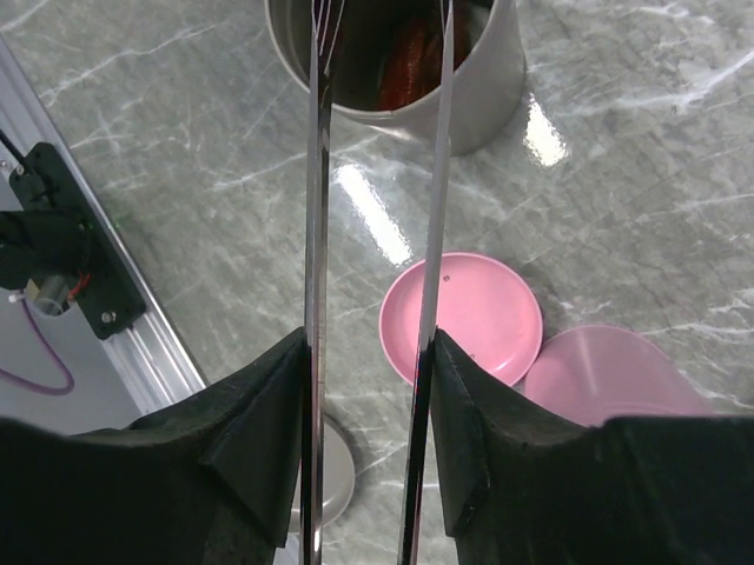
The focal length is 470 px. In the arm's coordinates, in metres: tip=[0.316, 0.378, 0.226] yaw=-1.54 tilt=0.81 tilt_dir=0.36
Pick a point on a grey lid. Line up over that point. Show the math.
Grey lid: at (338, 477)
Going straight down, the gripper lands at: (469, 274)
Gap right in the picture ≈ -0.111 m
Gap up in the picture ≈ -0.182 m
Picture right, in the arm's axes = (cos(yaw), sin(yaw)) = (cos(-1.54), sin(-1.54)) = (0.031, -1.000)
Picture up, in the arm's axes = (-sin(yaw), cos(yaw)) = (1.000, 0.031)
Move = gap right × picture right + gap up × picture up = -0.111 × (0.031, -1.000) + (-0.182) × (1.000, 0.031) = (-0.185, 0.105) m
Target = tip + move = (0.316, 0.378) + (-0.185, 0.105) = (0.131, 0.483) m
Distance to move = √((-0.185)² + 0.105²) = 0.213 m
Lined up before the move (within 0.02 m)? 0.213 ≥ 0.02, so no
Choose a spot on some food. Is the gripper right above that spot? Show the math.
Food: at (412, 75)
Going straight down, the gripper lands at: (469, 274)
Gap right in the picture ≈ -0.035 m
Gap up in the picture ≈ 0.133 m
Picture right, in the arm's axes = (cos(yaw), sin(yaw)) = (cos(-1.54), sin(-1.54)) = (0.031, -1.000)
Picture up, in the arm's axes = (-sin(yaw), cos(yaw)) = (1.000, 0.031)
Move = gap right × picture right + gap up × picture up = -0.035 × (0.031, -1.000) + 0.133 × (1.000, 0.031) = (0.132, 0.039) m
Target = tip + move = (0.316, 0.378) + (0.132, 0.039) = (0.448, 0.417) m
Distance to move = √(0.132² + 0.039²) = 0.138 m
Lined up (within 0.02 m)? 0.138 ≥ 0.02, so no
